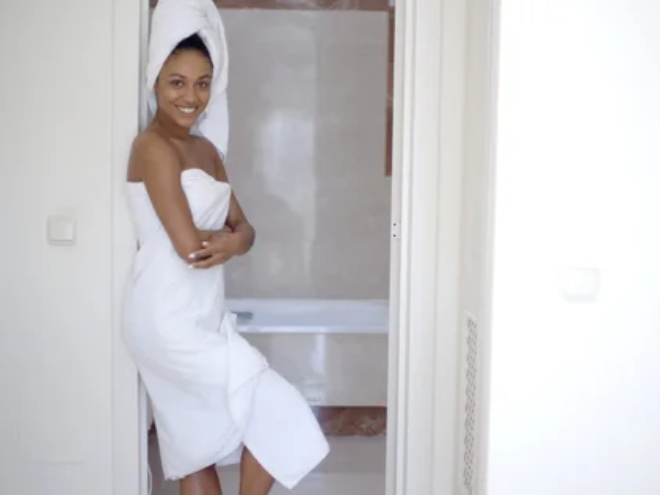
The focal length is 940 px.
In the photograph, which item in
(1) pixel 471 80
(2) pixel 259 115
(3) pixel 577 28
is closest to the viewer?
(3) pixel 577 28

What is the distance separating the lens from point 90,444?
2.55 meters

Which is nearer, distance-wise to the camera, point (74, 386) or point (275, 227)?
point (74, 386)

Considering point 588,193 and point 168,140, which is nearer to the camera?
point 588,193

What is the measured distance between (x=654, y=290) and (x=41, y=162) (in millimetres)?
1561

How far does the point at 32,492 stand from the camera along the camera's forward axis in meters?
2.56

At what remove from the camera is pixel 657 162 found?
78.2 inches

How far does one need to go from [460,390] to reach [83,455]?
1020mm

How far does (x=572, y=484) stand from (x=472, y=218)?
67 centimetres

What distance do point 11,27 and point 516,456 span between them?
1.65 meters

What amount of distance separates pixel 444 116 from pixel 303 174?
6.83 ft

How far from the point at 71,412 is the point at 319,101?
2.32m

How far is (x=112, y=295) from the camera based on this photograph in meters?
2.52

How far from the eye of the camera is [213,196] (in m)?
2.46

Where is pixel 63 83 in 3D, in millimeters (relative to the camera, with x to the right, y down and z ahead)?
(-688, -424, 2472)

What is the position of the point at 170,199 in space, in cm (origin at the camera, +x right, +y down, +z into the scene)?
(-39, -12, 231)

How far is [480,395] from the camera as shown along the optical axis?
7.00 feet

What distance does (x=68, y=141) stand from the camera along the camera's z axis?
2.48 meters

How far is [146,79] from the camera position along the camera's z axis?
251cm

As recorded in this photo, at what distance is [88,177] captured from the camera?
2.49 metres

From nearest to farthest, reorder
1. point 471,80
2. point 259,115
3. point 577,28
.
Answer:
point 577,28 < point 471,80 < point 259,115

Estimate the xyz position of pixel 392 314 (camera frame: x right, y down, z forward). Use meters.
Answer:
(0.17, 0.18, 2.59)
